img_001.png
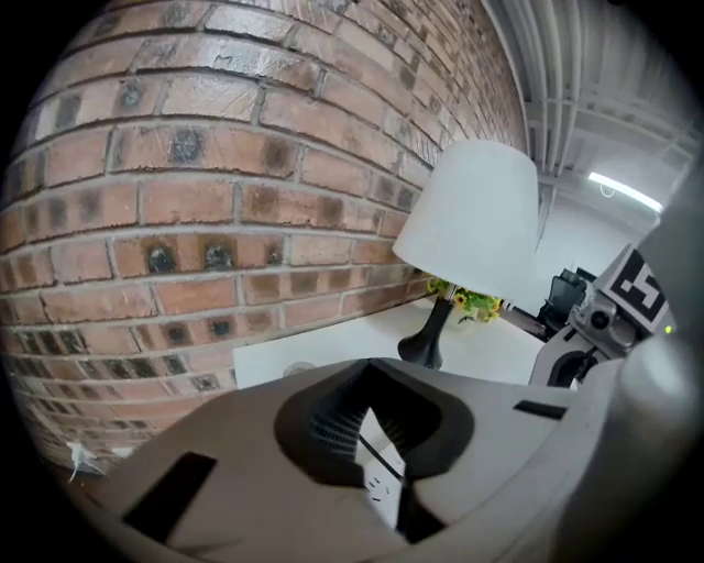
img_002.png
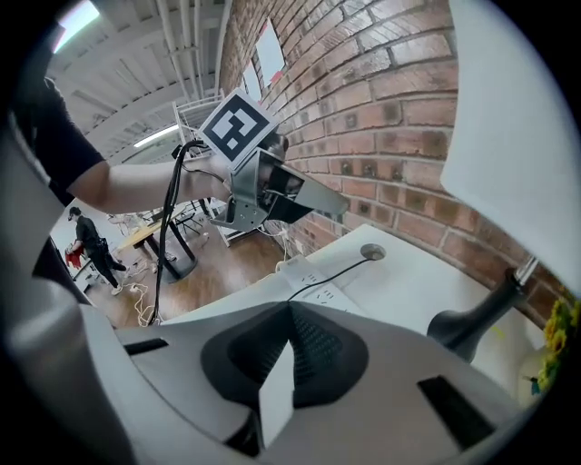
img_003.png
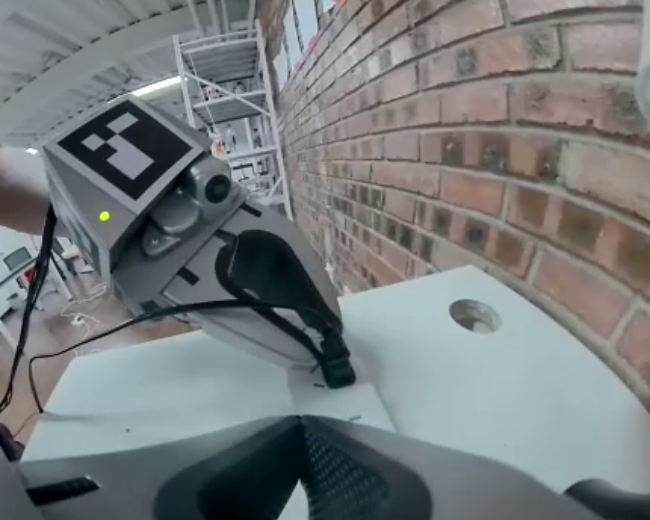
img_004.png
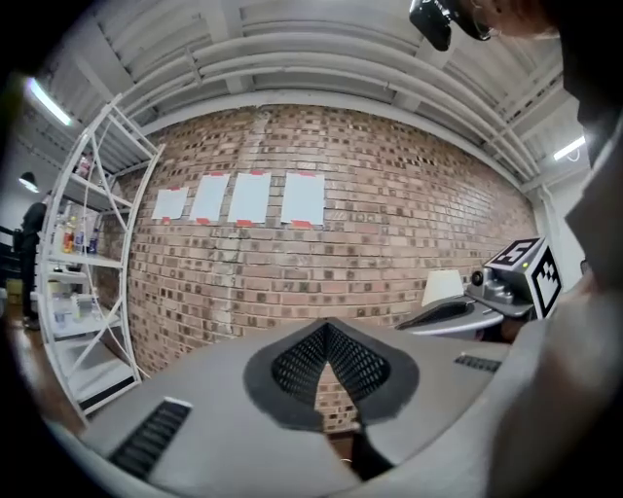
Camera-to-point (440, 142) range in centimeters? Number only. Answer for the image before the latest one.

34.1

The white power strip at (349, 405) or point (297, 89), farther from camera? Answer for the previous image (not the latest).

point (297, 89)

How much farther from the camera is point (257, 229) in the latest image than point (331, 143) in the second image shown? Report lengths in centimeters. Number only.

32.6

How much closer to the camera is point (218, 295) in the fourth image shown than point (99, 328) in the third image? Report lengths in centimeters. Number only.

71.8

